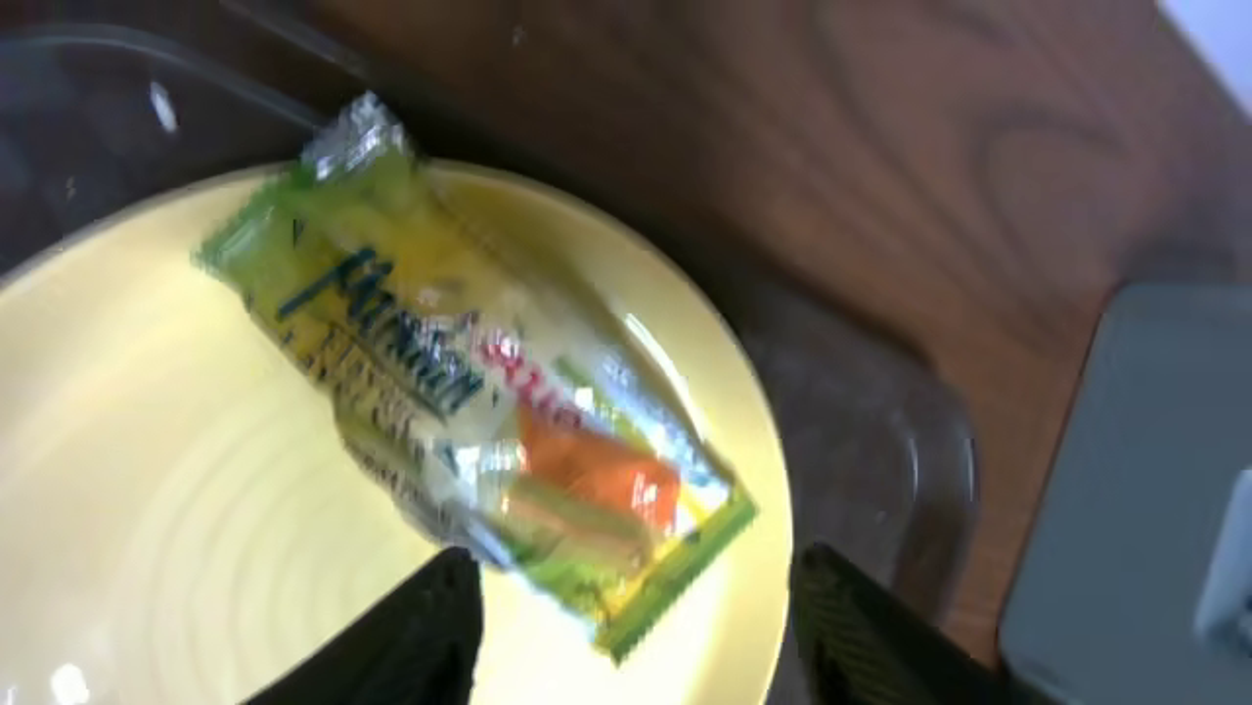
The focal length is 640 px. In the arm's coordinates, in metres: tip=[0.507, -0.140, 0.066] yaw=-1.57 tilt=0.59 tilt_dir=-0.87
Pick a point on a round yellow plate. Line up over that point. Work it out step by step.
Round yellow plate: at (177, 529)
Where the gripper would land: (498, 468)
Error right in the image ≈ -0.066 m
Error up in the image ≈ -0.006 m
Image right, in the arm's axes = (cos(yaw), sin(yaw)) = (cos(-1.57), sin(-1.57)) = (0.001, -1.000)
Image up, in the arm's axes = (-sin(yaw), cos(yaw)) = (1.000, 0.001)
Move = error right · image right + error up · image up = -0.066 · (0.001, -1.000) + (-0.006) · (1.000, 0.001) = (-0.006, 0.066) m
New position = tip + move = (0.507, -0.140) + (-0.006, 0.066) = (0.501, -0.074) m
Distance to move = √((-0.006)² + 0.066²) = 0.066 m
Lined up before moving (within 0.02 m)? 0.066 ≥ 0.02, so no
